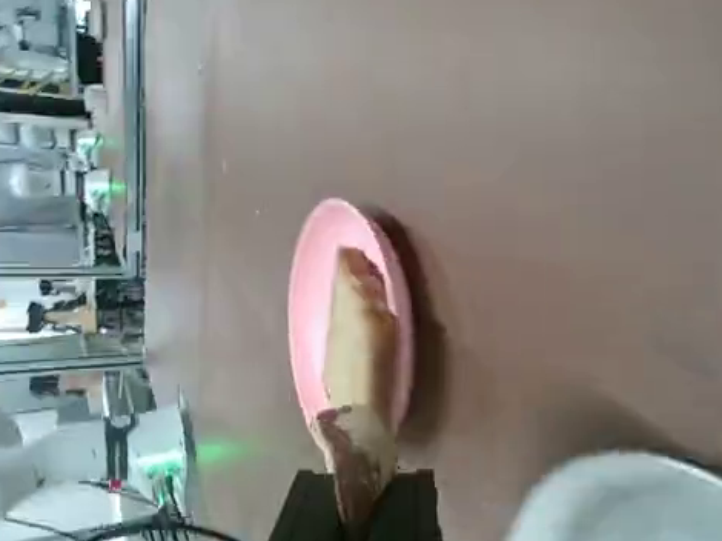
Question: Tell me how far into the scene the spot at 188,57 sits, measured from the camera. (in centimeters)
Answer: 109.1 cm

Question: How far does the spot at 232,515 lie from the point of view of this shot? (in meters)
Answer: 0.882 m

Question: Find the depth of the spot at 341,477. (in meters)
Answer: 0.133 m

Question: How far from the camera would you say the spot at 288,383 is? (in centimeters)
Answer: 63.6 cm

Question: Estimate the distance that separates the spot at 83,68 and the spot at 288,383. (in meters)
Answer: 3.477 m

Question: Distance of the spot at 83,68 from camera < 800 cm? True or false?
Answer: True

